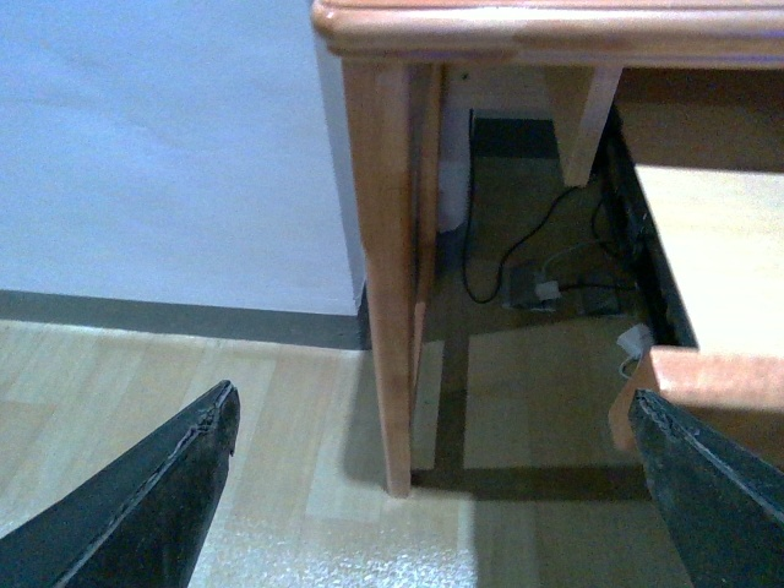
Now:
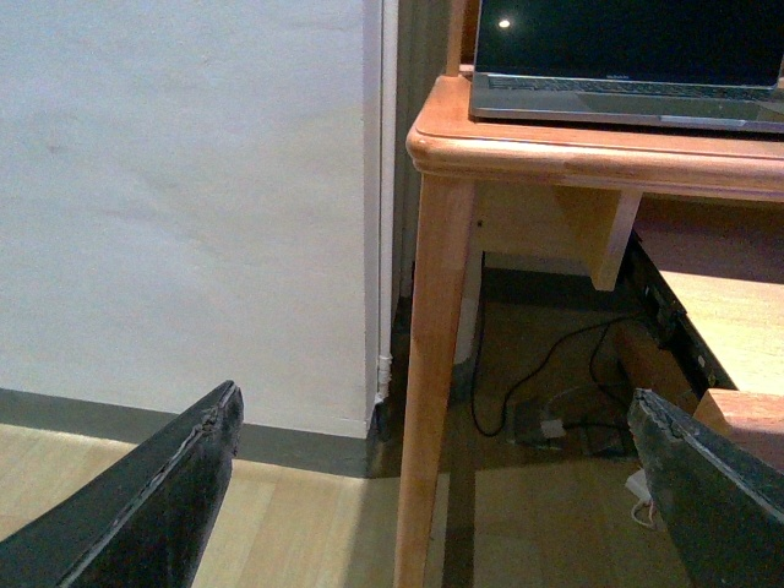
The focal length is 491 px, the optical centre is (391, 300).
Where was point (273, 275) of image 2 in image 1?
[233, 159]
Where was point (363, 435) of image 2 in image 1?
[353, 312]
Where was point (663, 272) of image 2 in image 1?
[641, 168]
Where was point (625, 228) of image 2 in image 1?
[601, 108]
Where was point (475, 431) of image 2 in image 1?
[470, 297]
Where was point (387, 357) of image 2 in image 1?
hidden
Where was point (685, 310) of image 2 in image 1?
[655, 225]
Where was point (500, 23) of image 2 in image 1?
out of view
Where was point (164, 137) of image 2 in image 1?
[68, 0]
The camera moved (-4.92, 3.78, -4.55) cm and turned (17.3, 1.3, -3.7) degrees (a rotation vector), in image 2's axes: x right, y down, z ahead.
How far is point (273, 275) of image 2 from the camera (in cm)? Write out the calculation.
Match in image 1: (233, 159)
Lens distortion: small
With the camera's turn undone = (233, 159) rotated by (-17.3, -1.3, 3.7) degrees = (232, 301)
Disparity in x = 232 − 273 = -41 px
Pixels from centre = 232 − 391 = -159 px
Depth = (focal length × move right − pixels from centre × move ahead) ÷ disparity = (491 × (-4.92) − (-159) × (-4.55)) ÷ (-41) = (-2415.72 − 723.45) ÷ (-41) = -3139.17 ÷ (-41) = 76.6 cm
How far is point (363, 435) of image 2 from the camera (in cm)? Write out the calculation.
Match in image 1: (353, 312)
Lens distortion: small
With the camera's turn undone = (353, 312) rotated by (-17.3, -1.3, 3.7) degrees = (334, 463)
Disparity in x = 334 − 363 = -29 px
Pixels from centre = 334 − 391 = -57 px
Depth = (focal length × move right − pixels from centre × move ahead) ÷ disparity = (491 × (-4.92) − (-57) × (-4.55)) ÷ (-29) = (-2415.72 − 259.35) ÷ (-29) = -2675.07 ÷ (-29) = 92.2 cm
